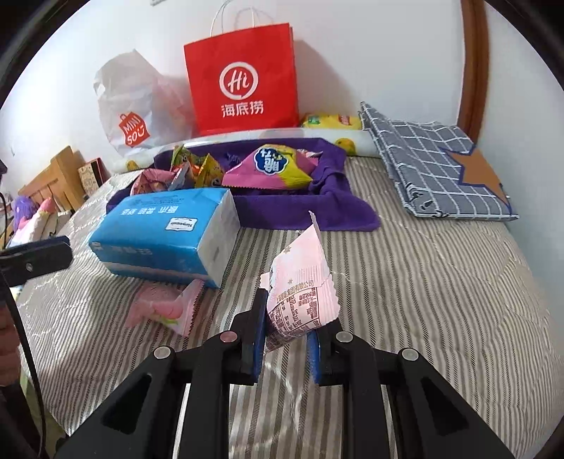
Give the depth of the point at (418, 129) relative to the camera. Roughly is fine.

0.36 meters

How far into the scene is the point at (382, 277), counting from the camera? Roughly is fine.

0.19 meters

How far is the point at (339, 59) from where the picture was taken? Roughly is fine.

0.37 meters

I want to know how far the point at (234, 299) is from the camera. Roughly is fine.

0.18 meters

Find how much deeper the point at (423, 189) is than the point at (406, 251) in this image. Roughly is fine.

0.03 meters

